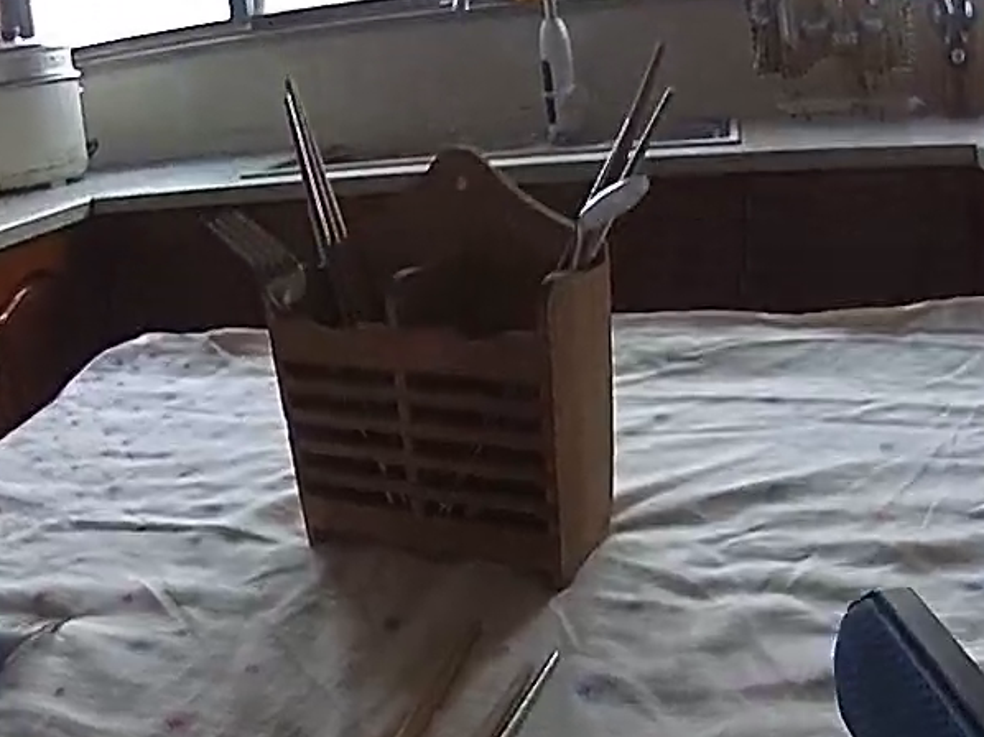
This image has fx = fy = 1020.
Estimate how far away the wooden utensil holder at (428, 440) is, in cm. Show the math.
True size ≈ 15.5 cm
Edges: (296, 469), (611, 419)
Size in pixels = √((611 - 296)² + (469 - 419)²) = 319 px
Distance from the camera = focal length × true size / size in pixels = 1020 × 15.5 / 319 = 49.6 cm
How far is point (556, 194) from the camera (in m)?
1.456
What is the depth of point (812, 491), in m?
0.481
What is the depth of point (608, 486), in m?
0.475
